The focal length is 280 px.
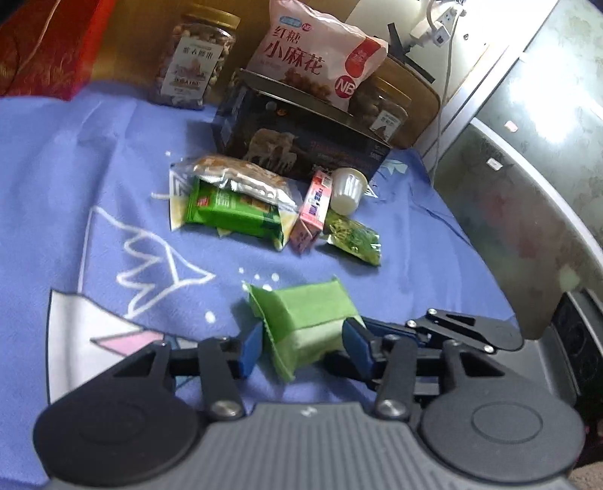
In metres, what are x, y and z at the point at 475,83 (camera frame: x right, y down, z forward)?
(0.460, -0.485, 0.561)

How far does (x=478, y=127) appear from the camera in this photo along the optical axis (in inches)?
23.12

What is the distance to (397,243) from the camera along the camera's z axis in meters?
0.327

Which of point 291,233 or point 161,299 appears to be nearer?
point 161,299

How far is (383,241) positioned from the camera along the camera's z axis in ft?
1.050

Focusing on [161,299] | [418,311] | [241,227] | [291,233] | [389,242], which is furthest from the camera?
[389,242]

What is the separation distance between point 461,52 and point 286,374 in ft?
2.698

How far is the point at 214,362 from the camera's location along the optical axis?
82mm

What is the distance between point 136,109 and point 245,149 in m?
0.161

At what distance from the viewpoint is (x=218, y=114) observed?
1.019 feet

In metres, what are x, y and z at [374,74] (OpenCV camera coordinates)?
(0.136, -0.380, 0.474)

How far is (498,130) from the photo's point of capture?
0.545m

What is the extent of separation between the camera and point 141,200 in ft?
0.559

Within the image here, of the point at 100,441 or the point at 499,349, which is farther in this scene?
the point at 499,349

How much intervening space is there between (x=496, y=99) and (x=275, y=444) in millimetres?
837

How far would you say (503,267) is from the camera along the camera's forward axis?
0.568 meters

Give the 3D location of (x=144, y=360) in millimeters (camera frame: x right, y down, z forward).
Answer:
(-56, 34, 79)

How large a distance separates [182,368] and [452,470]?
86 mm

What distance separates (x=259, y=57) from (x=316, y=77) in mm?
99

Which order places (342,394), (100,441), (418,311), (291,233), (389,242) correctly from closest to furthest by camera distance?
(100,441) → (342,394) → (291,233) → (418,311) → (389,242)

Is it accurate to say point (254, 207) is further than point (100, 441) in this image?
Yes

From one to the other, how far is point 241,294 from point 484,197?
2.211 feet

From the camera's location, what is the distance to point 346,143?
0.995 ft
